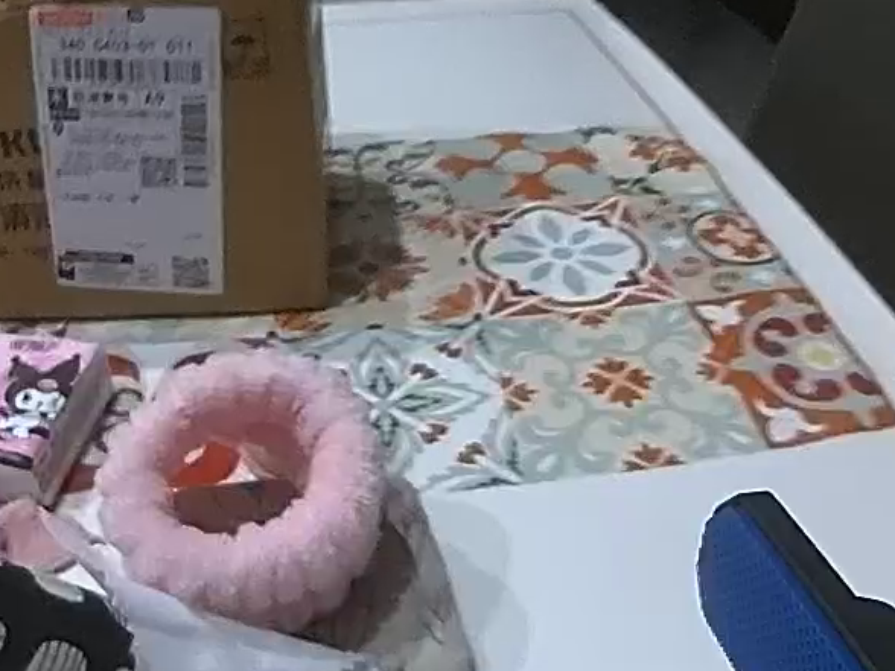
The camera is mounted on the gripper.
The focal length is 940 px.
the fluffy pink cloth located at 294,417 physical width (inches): 2.7
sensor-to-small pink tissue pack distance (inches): 12.1
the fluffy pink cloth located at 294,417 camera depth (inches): 9.3
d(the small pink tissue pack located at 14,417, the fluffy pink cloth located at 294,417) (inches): 4.8
